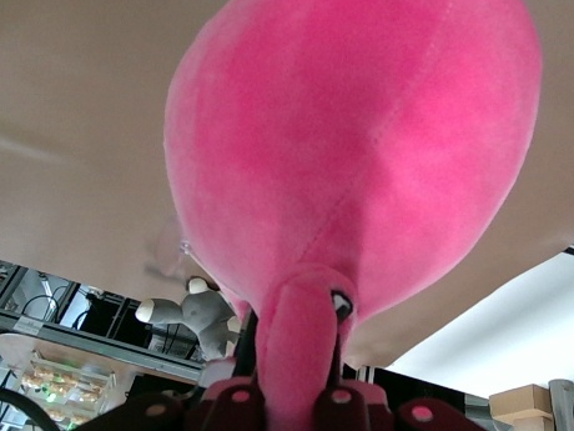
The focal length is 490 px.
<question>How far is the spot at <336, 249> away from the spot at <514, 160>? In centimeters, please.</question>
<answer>6.8 centimeters</answer>
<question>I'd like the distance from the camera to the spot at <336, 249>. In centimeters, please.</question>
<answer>12.9 centimeters</answer>
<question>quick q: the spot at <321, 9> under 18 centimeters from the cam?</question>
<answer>yes</answer>
